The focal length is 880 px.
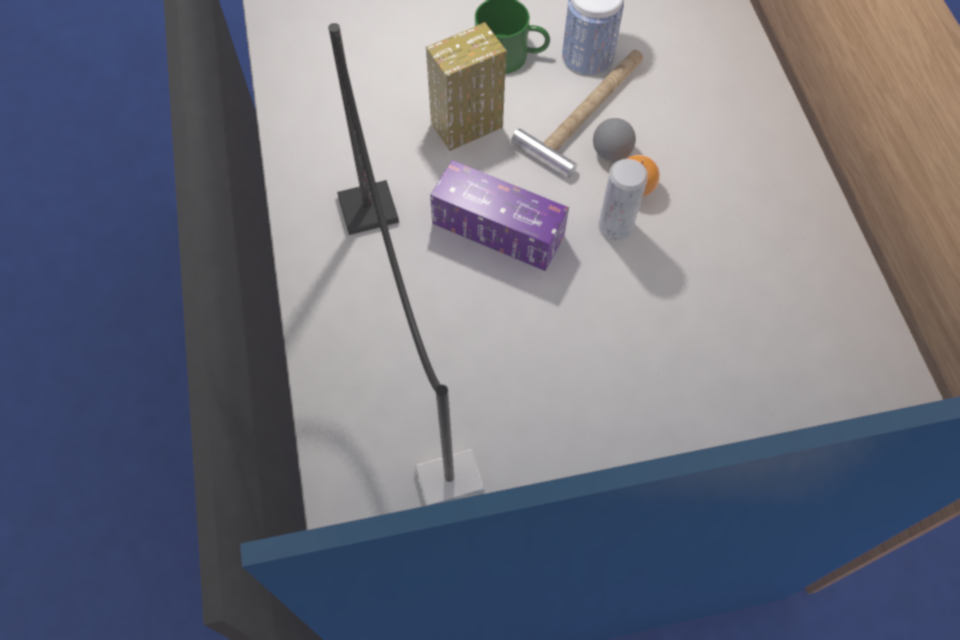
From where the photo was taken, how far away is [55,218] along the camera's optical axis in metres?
2.390

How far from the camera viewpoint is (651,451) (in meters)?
1.177

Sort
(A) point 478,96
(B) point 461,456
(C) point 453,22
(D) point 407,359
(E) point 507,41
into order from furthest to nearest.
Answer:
(C) point 453,22 > (E) point 507,41 > (A) point 478,96 > (D) point 407,359 > (B) point 461,456

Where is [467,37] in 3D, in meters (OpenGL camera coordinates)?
(-0.018, 0.411, -1.286)

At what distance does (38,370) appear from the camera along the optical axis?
218.4 cm

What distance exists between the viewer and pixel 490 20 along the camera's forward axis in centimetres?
148.1

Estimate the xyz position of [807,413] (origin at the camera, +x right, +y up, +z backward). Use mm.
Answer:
(446, -127, -1202)

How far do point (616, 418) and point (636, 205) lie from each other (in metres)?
0.304

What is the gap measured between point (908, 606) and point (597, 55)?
4.551ft

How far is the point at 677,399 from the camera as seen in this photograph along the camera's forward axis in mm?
1211

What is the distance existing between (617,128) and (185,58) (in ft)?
2.169

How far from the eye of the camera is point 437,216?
1.315 m

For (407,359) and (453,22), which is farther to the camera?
(453,22)

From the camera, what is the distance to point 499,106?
137.5 centimetres

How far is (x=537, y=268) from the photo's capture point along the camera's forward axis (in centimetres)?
130.6

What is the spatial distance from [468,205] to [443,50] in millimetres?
228

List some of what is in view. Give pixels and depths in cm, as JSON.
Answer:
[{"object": "hammer", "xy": [575, 120], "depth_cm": 140.3}, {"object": "ball", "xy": [614, 139], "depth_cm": 134.2}]
